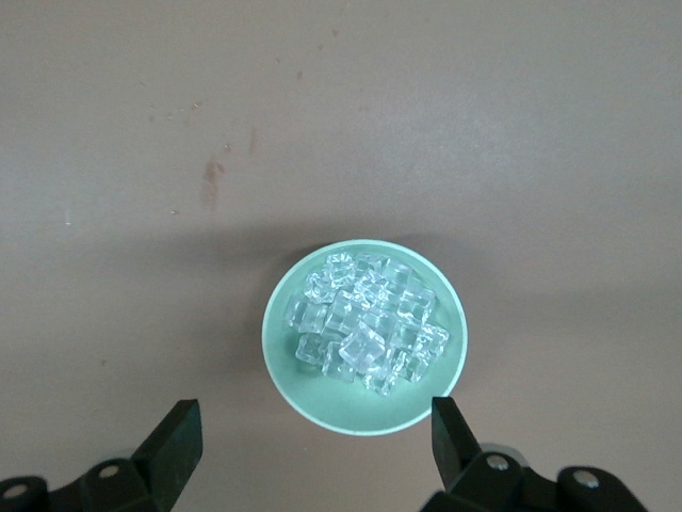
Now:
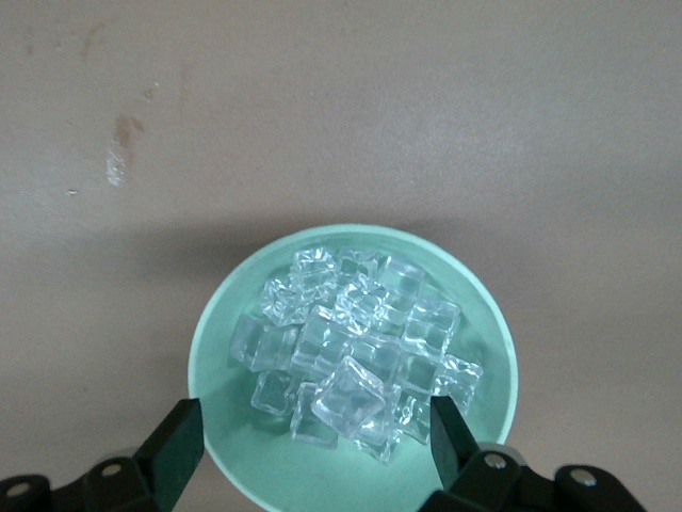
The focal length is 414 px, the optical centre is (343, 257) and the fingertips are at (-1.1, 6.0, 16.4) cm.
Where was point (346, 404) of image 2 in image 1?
[360, 352]
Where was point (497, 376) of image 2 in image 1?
[456, 337]
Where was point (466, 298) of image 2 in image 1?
[439, 287]
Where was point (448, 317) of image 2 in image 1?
[427, 299]
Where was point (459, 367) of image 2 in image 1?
[433, 331]
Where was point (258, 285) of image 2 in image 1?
[303, 277]
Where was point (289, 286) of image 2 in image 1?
[323, 277]
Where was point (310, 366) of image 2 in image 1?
[336, 329]
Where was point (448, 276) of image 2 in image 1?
[427, 273]
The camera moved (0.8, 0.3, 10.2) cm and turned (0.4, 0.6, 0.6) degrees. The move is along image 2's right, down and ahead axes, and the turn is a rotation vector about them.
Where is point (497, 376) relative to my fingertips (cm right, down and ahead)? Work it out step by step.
Same point in image 1: (456, 337)
Lens distortion: small
With the camera's turn undone = (456, 337) rotated by (-0.4, -0.6, -0.6) degrees = (452, 339)
Shift in x = 452 - 497 = -45 px
Pixels from centre = 452 - 343 = 109 px
Depth = (focal length * move right - pixels from centre * move ahead) / shift = (414 * 0.8 - 109 * 10.2) / (-45) = (331.2 - 1111.8) / (-45) = -780.6 / (-45) = 17.3 cm
Right of the camera = (x - centre x) * depth / focal length = (497 - 343) * 17.3 / 414 = 6.4 cm
Down from the camera = (y - centre y) * depth / focal length = (376 - 257) * 17.3 / 414 = 5.0 cm
From the fingertips = (right, down, depth) - fingertips = (6.4, 5.0, 17.3) - (-1.1, 6.0, 16.4) = (7.5, -1.0, 0.9) cm
Between the fingers? no
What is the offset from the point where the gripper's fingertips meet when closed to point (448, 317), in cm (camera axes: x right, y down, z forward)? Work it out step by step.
Same point in image 1: (427, 299)
Lens distortion: small
With the camera's turn undone = (427, 299) rotated by (-0.4, -0.6, -0.6) degrees = (423, 301)
Shift in x = 423 - 448 = -25 px
Pixels from centre = 423 - 343 = 80 px
Depth = (focal length * move right - pixels from centre * move ahead) / shift = (414 * 0.8 - 80 * 10.2) / (-25) = (331.2 - 816) / (-25) = -484.8 / (-25) = 19.4 cm
Right of the camera = (x - centre x) * depth / focal length = (448 - 343) * 19.4 / 414 = 4.9 cm
Down from the camera = (y - centre y) * depth / focal length = (317 - 257) * 19.4 / 414 = 2.8 cm
From the fingertips = (right, down, depth) - fingertips = (4.9, 2.8, 19.4) - (-1.1, 6.0, 16.4) = (6.0, -3.2, 3.0) cm
Between the fingers? no
